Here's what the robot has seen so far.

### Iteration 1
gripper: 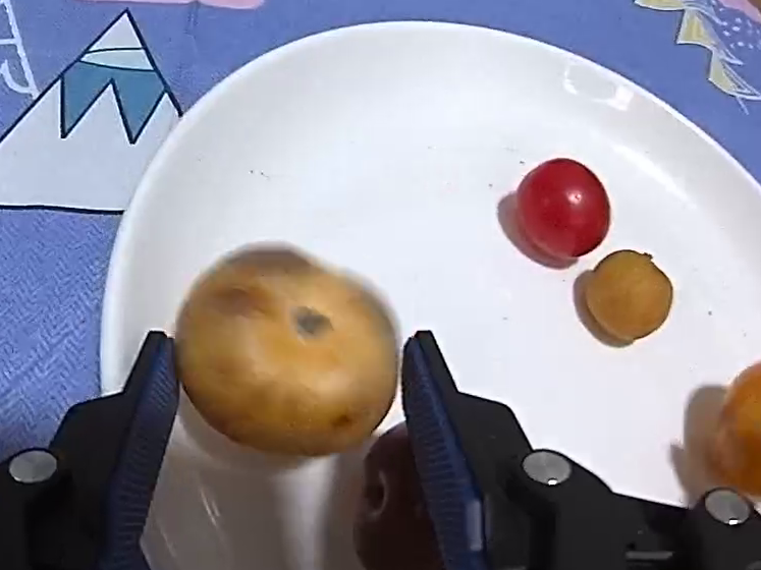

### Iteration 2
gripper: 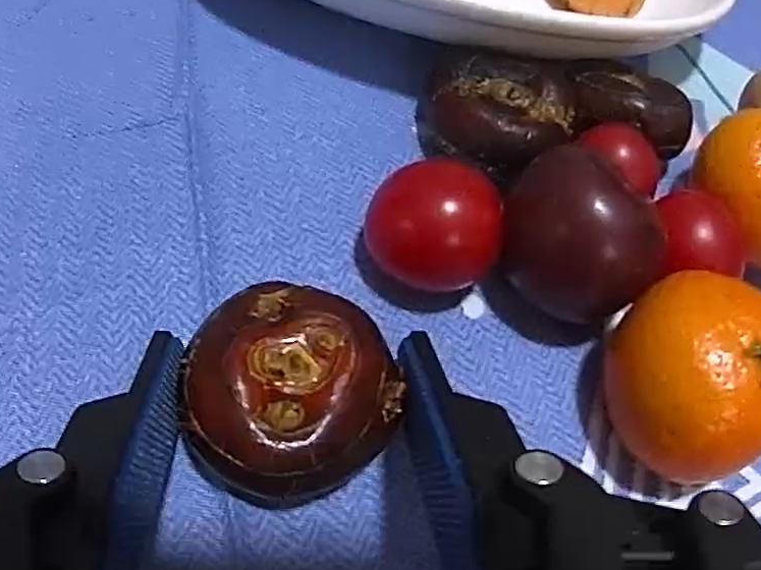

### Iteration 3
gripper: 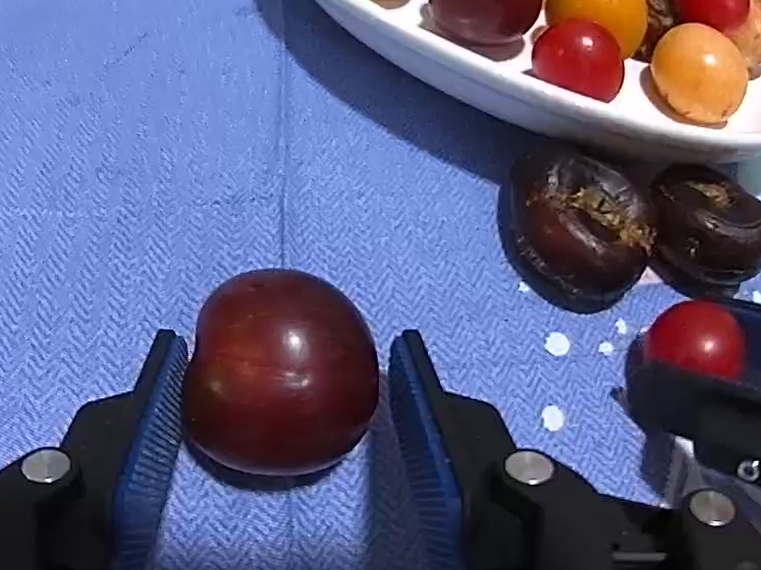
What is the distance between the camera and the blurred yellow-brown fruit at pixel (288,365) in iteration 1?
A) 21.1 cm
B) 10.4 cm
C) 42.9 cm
B

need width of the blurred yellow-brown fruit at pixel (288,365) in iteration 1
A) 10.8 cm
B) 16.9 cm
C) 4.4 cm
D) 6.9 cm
C

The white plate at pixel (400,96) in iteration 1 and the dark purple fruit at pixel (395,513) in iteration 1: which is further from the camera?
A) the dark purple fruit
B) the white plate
B

